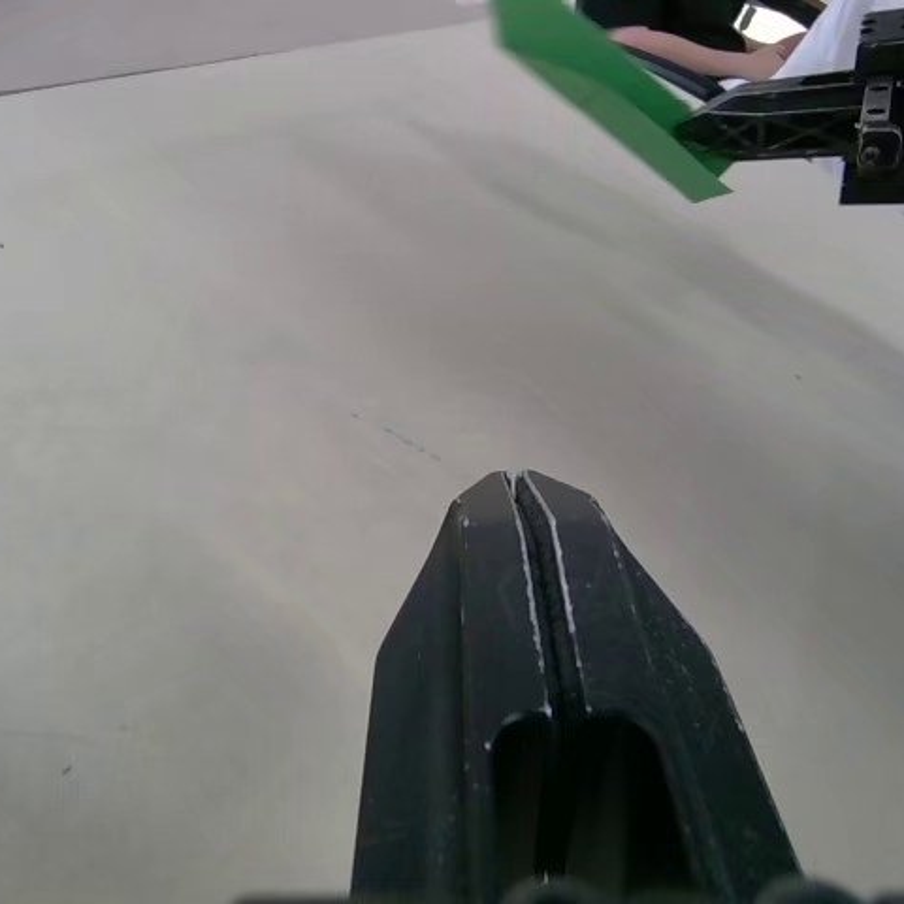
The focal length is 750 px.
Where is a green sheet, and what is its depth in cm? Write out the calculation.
Position in the image: (641, 130)
Endpoints: (594, 117), (636, 65)
Size in pixels = sqrt((636 - 594)^2 + (117 - 65)^2) = 67 px
Actual size ≈ 2.7 cm
Depth = focal length * actual size / size in pixels = 750 * 2.7 / 67 = 30.2 cm
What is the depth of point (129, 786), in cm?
13.6
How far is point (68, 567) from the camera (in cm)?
16.2
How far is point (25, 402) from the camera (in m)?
0.190
